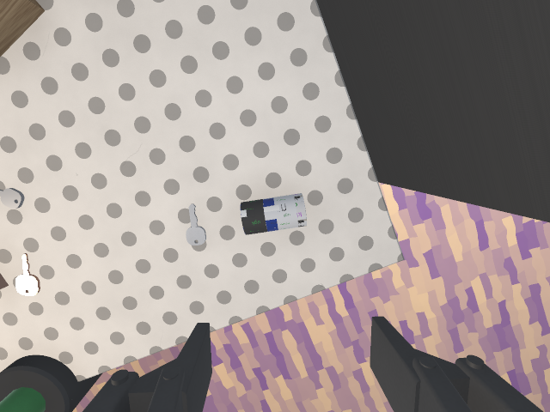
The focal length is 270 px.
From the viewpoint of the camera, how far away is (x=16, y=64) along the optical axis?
0.863 ft

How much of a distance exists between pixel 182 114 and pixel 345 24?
18.39 inches

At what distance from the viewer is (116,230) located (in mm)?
292

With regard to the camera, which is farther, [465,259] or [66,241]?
[465,259]

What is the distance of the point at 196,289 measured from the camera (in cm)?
30.4

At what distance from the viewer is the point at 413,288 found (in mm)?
974

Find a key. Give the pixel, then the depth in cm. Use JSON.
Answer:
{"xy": [195, 229], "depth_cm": 28.8}

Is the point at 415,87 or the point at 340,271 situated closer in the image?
the point at 340,271

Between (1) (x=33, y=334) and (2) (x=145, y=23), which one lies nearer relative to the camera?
(2) (x=145, y=23)

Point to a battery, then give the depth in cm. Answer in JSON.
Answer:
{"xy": [273, 214], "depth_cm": 25.6}

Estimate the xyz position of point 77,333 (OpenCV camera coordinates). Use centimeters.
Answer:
(-22.5, 14.5, 31.3)

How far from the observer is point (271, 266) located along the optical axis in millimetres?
300

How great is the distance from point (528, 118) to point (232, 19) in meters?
0.293

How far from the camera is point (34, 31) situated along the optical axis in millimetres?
258

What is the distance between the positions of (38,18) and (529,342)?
1.541 m

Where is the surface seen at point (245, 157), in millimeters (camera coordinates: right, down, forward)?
(-30, -49, 279)

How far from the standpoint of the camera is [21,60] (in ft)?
0.861

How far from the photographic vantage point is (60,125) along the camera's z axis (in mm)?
273

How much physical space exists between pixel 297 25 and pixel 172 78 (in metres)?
0.130
